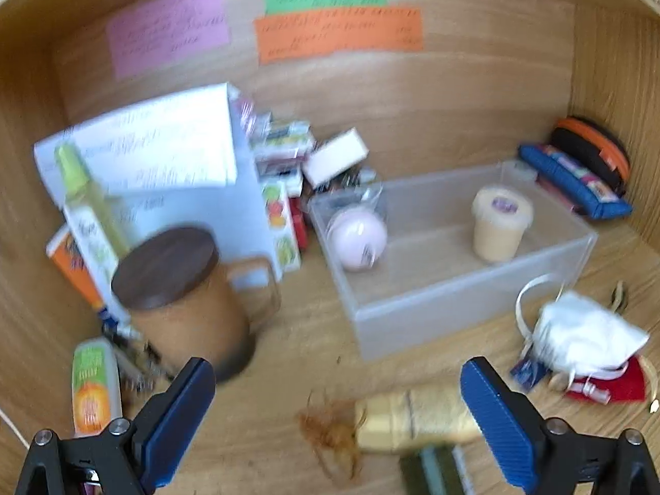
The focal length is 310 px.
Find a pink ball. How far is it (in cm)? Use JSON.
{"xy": [358, 240], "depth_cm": 30.2}
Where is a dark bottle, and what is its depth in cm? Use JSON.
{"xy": [438, 492], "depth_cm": 13.9}
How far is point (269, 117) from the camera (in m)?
0.301
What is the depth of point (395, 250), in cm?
35.7
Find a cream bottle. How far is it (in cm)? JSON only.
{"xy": [415, 420], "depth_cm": 19.0}
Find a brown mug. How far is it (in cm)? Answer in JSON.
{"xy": [186, 296], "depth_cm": 18.1}
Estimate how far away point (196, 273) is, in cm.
18.2
